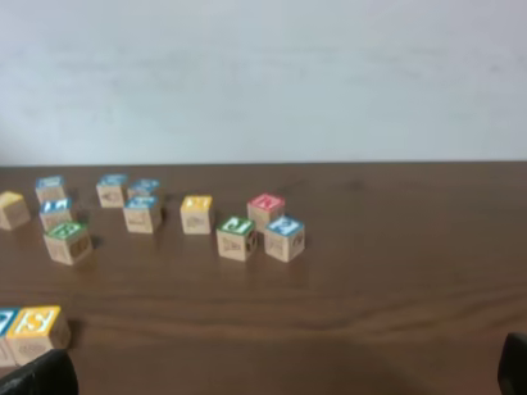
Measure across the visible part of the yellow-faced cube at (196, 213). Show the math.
Actual size ≈ 4.0 cm
Edges: (196, 196), (196, 234)
Size in the image = 234 - 196 = 38 px
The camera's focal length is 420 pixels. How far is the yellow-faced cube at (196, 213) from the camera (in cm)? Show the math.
Distance = focal length · actual size / size in the image = 420 · 4.0 / 38 = 44.2 cm
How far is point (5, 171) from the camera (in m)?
0.611
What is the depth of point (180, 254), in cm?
42.3
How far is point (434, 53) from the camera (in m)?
0.546
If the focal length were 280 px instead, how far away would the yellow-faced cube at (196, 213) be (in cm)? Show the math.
Distance = focal length · actual size / size in the image = 280 · 4.0 / 38 = 29.5 cm
